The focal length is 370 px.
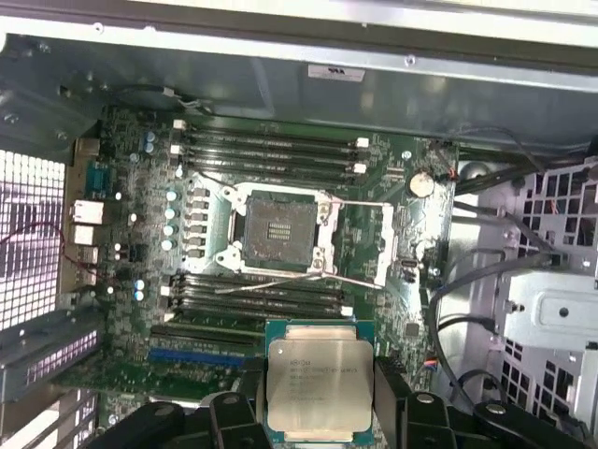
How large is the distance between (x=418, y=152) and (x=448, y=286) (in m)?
0.114

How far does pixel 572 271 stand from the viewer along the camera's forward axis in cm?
24.1

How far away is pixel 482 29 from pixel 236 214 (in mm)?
278

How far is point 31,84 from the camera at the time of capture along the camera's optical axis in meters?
0.200

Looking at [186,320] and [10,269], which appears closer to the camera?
[10,269]

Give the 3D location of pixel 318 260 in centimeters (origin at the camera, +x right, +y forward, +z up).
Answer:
(1.6, 31.1, -2.6)

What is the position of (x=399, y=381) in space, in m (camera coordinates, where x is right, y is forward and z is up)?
(0.035, 0.128, -0.053)

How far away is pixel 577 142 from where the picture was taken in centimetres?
27.8

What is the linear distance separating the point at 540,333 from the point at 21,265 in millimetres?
341

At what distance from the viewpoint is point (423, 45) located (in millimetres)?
160

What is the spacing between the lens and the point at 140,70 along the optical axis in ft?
0.761

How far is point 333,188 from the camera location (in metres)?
0.313

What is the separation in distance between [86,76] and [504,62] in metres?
0.246

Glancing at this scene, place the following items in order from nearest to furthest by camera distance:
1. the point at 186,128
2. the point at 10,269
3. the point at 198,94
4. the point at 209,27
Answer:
the point at 209,27, the point at 10,269, the point at 198,94, the point at 186,128

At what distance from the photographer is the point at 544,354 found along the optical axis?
272mm

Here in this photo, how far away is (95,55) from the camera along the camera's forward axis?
210 mm

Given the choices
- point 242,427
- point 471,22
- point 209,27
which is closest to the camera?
point 242,427

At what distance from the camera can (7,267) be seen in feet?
0.754

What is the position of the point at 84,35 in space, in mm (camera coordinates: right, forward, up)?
(-95, 162, 86)

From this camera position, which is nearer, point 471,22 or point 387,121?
point 387,121

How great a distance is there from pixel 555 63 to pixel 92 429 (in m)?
0.416

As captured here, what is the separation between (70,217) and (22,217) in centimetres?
4.7

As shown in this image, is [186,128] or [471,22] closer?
[186,128]
